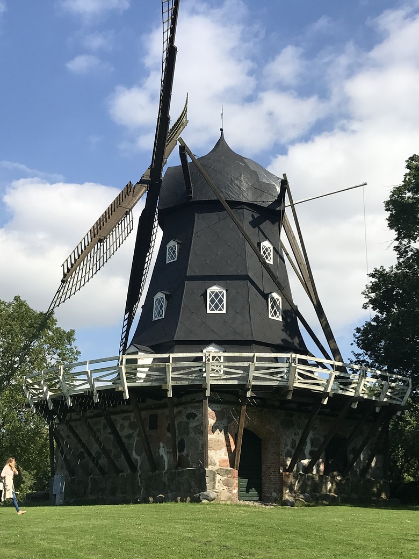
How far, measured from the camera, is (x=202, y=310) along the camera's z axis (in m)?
26.0

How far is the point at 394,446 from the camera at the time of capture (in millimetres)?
31398

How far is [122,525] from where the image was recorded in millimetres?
15175

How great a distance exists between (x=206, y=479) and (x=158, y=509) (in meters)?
3.23

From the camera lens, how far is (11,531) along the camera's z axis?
14.8 meters

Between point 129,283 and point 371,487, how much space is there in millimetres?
11967

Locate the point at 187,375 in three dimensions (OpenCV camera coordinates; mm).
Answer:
(-669, 2955, 22665)

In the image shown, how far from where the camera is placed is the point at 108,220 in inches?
1089

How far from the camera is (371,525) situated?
1584 cm

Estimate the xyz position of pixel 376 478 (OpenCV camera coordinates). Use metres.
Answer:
(6.07, 7.22, 26.61)

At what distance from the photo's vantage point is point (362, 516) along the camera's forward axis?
59.8ft

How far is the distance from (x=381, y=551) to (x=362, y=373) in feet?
37.0

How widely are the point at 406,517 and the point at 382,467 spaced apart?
8749 millimetres

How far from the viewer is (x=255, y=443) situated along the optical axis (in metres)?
24.5

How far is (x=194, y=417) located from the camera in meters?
23.2

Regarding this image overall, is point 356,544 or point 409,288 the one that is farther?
point 409,288

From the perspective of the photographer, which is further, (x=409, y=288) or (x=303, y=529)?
(x=409, y=288)

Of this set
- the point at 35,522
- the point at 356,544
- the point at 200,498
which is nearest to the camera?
the point at 356,544

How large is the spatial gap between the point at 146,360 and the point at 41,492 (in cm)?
935

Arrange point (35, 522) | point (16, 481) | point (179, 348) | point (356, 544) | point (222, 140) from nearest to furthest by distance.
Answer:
point (356, 544) < point (35, 522) < point (179, 348) < point (222, 140) < point (16, 481)

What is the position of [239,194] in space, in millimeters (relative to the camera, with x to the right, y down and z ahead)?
(1185, -3323, 28452)

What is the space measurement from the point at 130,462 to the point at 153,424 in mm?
1413

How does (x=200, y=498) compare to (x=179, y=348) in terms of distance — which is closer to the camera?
(x=200, y=498)
